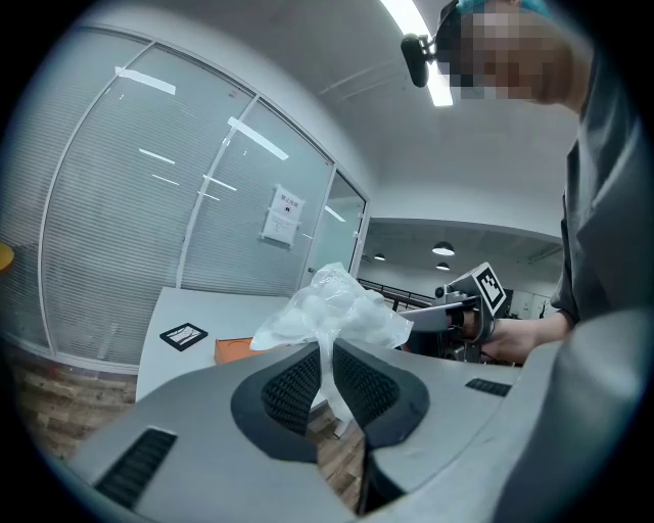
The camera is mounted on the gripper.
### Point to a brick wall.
brick wall not found

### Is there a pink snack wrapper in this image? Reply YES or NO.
NO

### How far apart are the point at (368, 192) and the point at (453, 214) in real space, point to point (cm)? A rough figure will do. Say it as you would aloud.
one hundred thirty centimetres

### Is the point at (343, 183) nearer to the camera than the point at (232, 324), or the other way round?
the point at (232, 324)

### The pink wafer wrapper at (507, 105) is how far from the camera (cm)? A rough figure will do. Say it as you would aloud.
no pink wafer wrapper in view

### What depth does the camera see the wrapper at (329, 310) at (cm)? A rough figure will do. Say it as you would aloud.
twelve centimetres

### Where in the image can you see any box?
(232, 350)

